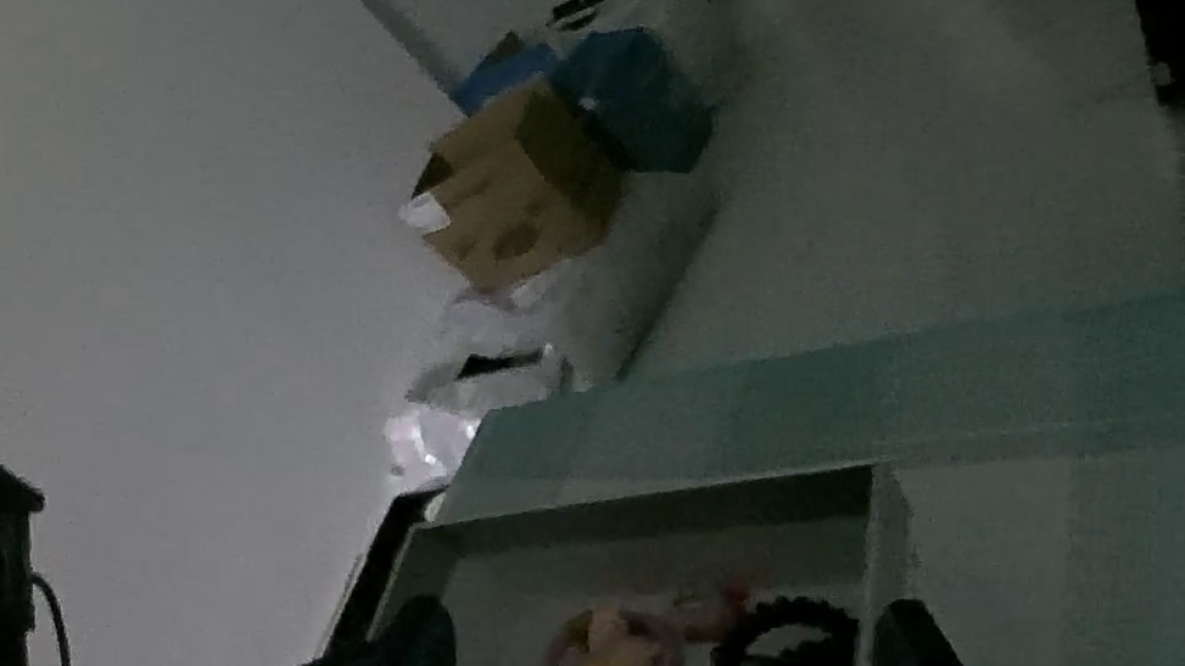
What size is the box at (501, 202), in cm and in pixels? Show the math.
True span ≈ 29.3 cm
Edges: (436, 251), (590, 137)
Apparent span = √((590 - 436)² + (251 - 137)²) = 192 px
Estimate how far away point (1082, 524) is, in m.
0.186
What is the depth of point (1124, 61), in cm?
85.8
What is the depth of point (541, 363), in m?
1.122
